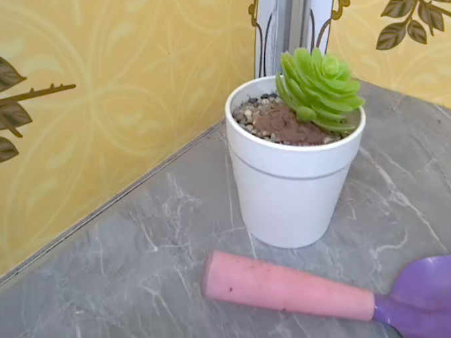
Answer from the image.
1. how wide the small potted succulent seen at [297, 118] is?
8.1cm wide.
2. If you measured the small potted succulent seen at [297, 118] with a tape, what would you get along its longest side?
Looks like 12.4cm.
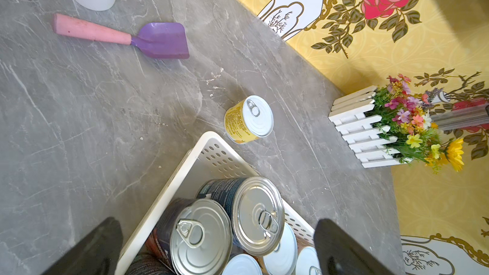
3. how wide the purple scoop seen at [161, 39] is?
6.6cm wide.
4. If you measured the purple scoop seen at [161, 39] with a tape, what would you get along its longest side?
Looks like 9.7cm.
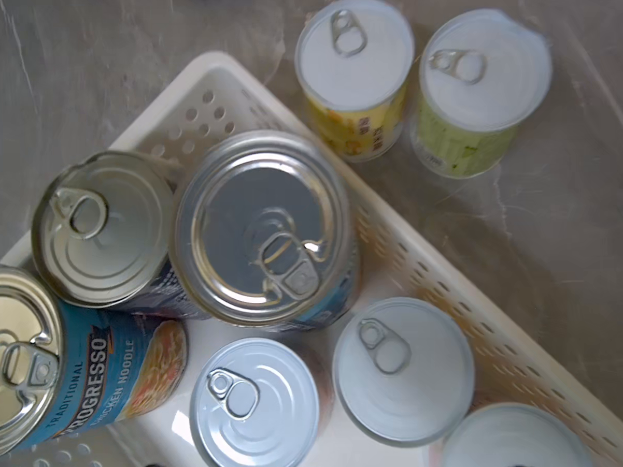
5. how wide the tall silver-topped can seen at [264, 259] is?
8.2cm wide.
